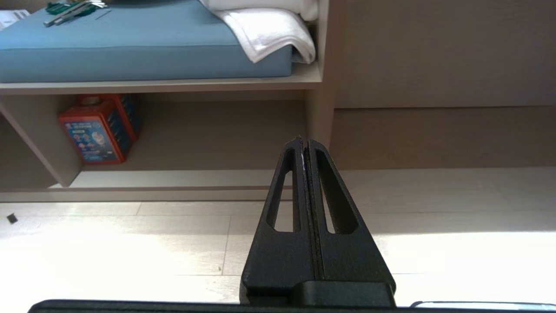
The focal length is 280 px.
Q: Depth to the spot at <174, 178>, please. Report lengths in cm. Leave out the unit.
A: 92.6
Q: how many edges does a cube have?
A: a cube has 12 edges.
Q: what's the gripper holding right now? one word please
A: nothing
Q: Are the camera and pixel <382, 137> less than 280 centimeters apart? (Y/N)
A: Y.
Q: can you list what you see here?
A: blue cushion, white cloth, red containers, wooden bench, pale floor, black gripper
Q: Work out how far pixel <194, 113> is from the camera's viewpoint. Report lengths in cm. Leave out the unit.
A: 116.2
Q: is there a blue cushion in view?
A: yes, there's a blue cushion on top of the bench.
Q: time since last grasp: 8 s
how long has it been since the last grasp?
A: it's been 8 s since the last grasp.
